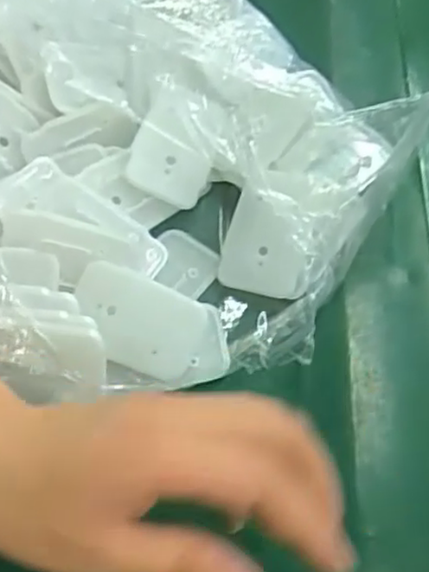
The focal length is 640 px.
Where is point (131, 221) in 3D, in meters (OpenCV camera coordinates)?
(-0.044, -0.034, 0.352)

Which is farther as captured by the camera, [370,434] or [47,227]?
[47,227]

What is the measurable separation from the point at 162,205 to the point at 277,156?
68 millimetres

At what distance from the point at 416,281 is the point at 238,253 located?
9.5 centimetres

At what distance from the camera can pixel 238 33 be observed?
39.2 cm

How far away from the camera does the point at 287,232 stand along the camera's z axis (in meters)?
0.334

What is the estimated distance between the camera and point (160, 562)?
0.197 m

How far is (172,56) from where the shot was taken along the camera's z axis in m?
0.378

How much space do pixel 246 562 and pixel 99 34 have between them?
309 millimetres

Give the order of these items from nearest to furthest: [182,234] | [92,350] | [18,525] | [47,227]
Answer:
[18,525]
[92,350]
[47,227]
[182,234]

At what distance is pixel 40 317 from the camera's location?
12.03 inches

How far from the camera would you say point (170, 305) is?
0.326 metres

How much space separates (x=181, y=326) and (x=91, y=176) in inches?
3.83

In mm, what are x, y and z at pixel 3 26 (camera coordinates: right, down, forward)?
(-114, -139, 370)

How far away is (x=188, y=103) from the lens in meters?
0.356

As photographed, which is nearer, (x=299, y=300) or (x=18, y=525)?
(x=18, y=525)

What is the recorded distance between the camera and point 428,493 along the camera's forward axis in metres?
0.279

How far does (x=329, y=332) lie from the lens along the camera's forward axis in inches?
12.95

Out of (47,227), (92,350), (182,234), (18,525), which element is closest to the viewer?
(18,525)

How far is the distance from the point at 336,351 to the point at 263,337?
3.8cm

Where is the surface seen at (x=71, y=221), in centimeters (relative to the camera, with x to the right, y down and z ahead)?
(-7.2, -3.2, 33.2)

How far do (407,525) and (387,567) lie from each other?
0.020 m

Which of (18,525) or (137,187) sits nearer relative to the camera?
(18,525)
